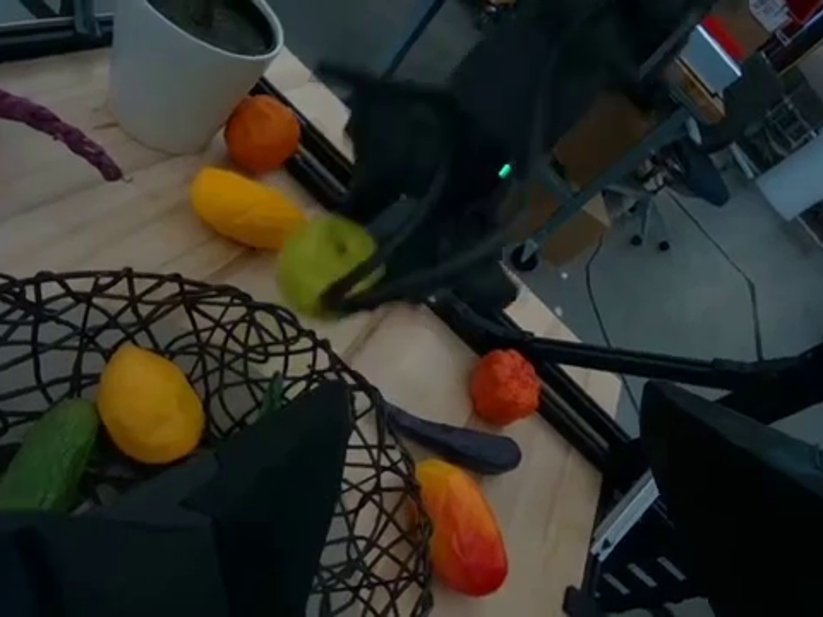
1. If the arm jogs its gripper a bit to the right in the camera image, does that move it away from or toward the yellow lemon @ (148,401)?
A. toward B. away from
B. away from
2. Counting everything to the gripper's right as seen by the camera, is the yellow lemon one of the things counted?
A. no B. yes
A. no
